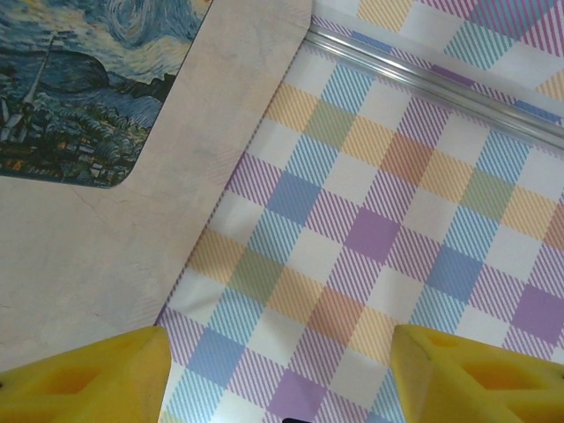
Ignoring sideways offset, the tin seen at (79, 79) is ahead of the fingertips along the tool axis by 58 mm.
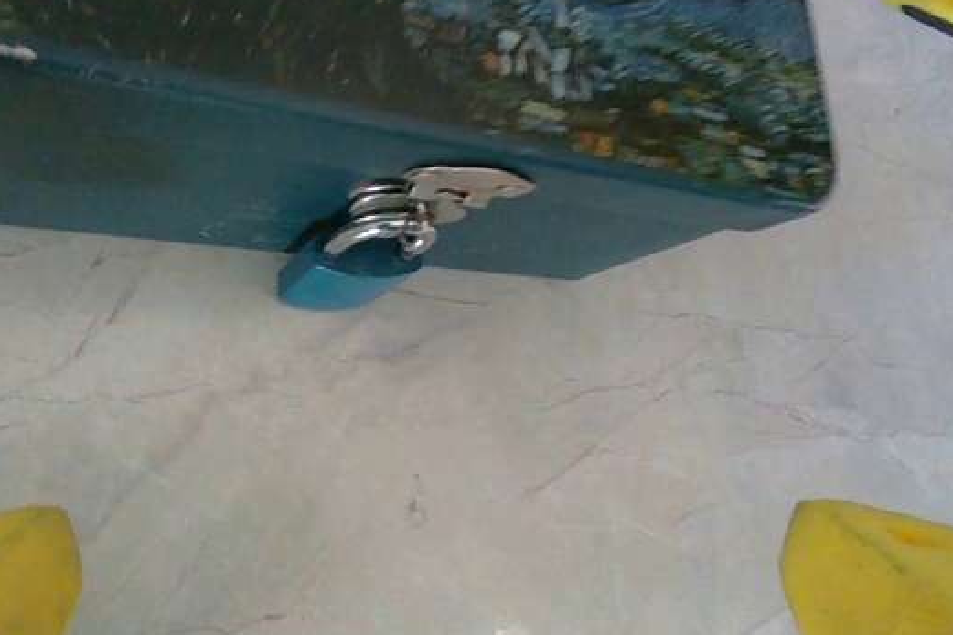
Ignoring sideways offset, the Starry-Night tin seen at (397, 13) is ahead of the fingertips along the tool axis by 41 mm.
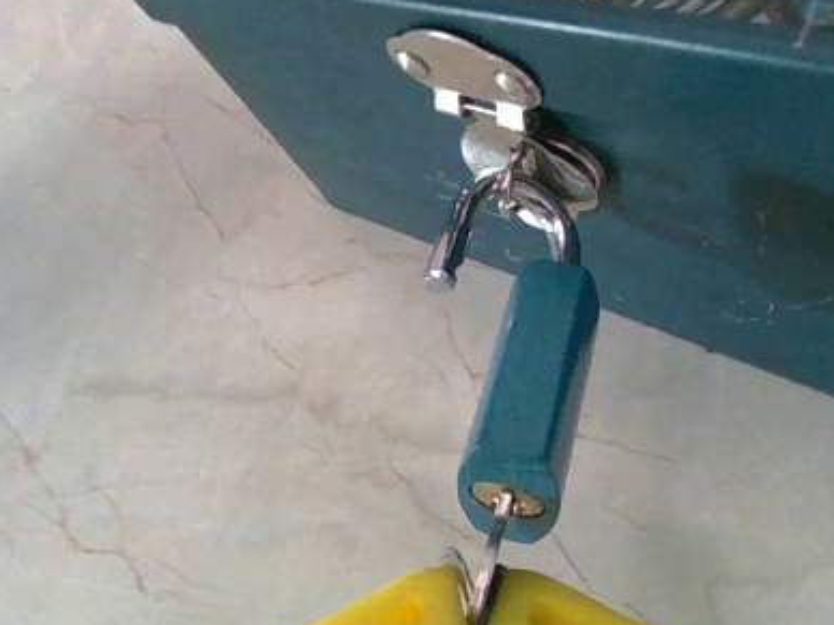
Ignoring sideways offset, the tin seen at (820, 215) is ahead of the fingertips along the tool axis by 16 mm.
